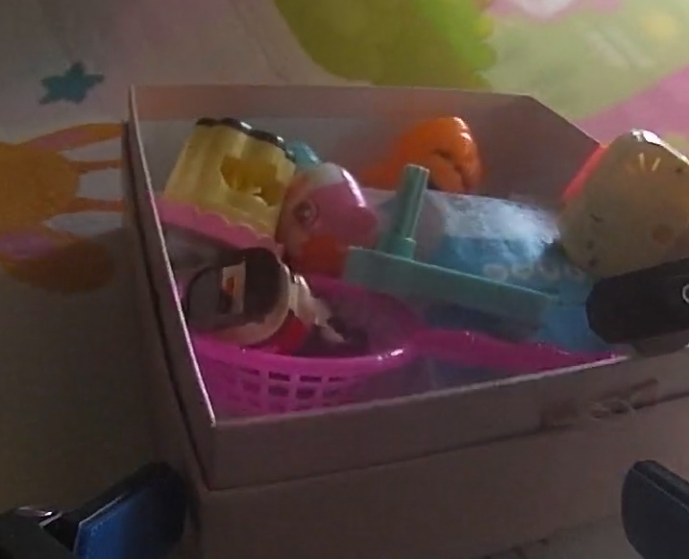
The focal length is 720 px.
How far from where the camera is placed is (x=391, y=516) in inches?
5.83

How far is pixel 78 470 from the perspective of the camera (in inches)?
7.26

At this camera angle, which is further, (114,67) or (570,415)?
(114,67)

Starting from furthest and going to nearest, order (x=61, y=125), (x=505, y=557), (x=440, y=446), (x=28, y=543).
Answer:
(x=61, y=125) > (x=505, y=557) > (x=440, y=446) > (x=28, y=543)

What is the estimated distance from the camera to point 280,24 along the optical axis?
1.489 feet

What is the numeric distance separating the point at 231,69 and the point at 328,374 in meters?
0.327

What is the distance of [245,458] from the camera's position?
0.411ft

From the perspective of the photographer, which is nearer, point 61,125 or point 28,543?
point 28,543

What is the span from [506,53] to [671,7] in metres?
0.155

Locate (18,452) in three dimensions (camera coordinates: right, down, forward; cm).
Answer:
(-9.3, 4.8, 18.5)

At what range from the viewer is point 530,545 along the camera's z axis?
0.178 metres

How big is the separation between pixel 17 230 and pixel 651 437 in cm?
24.6

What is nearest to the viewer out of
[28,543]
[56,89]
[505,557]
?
[28,543]

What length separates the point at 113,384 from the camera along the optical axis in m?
0.214

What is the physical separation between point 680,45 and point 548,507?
1.418ft

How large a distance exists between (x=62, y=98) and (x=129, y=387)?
27.4 cm

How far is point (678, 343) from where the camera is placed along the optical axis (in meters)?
0.162

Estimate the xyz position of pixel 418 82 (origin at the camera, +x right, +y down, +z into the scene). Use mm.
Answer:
(47, -128, 455)

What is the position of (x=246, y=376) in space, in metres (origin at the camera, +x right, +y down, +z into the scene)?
(-0.023, 0.022, 0.166)

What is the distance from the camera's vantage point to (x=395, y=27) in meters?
0.461

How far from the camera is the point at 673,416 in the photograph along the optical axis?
17.1cm

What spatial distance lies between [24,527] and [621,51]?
1.620 ft
